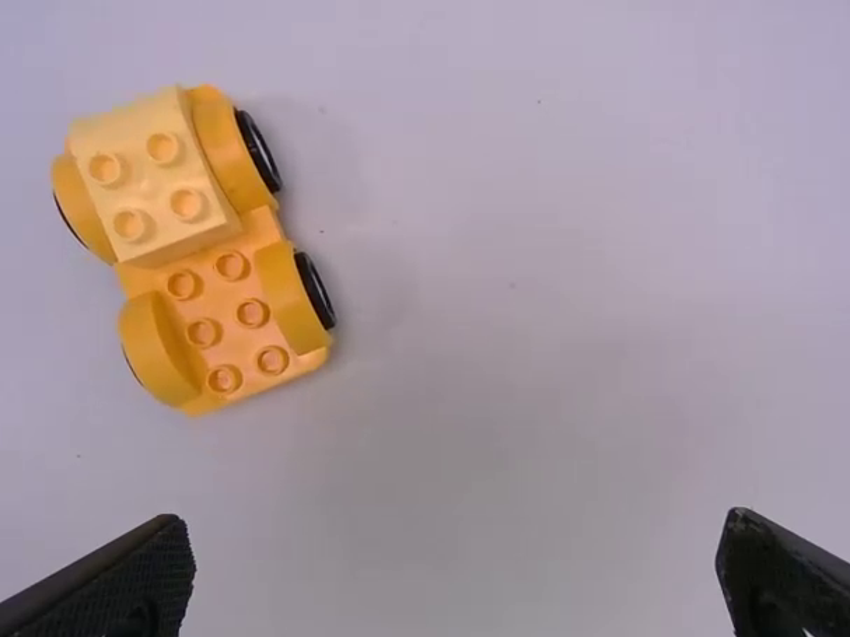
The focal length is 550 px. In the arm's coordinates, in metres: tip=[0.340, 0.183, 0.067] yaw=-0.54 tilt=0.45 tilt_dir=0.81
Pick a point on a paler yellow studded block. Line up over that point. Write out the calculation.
Paler yellow studded block: pixel (165, 181)
Going straight down, the gripper lands at: (424, 436)
Gap right in the image ≈ -0.071 m
Gap up in the image ≈ 0.078 m
Image right, in the arm's axes = (cos(yaw), sin(yaw)) = (cos(-0.54), sin(-0.54)) = (0.858, -0.514)
Image up, in the arm's axes = (-sin(yaw), cos(yaw)) = (0.514, 0.858)
Move = gap right * image right + gap up * image up = -0.071 * (0.858, -0.514) + 0.078 * (0.514, 0.858) = (-0.021, 0.103) m
Target = tip + move = (0.340, 0.183) + (-0.021, 0.103) = (0.319, 0.286) m
Length of the move = sqrt((-0.021)^2 + 0.103^2) = 0.105 m
Lined up to begin with (within 0.02 m)? 0.105 >= 0.02, so no
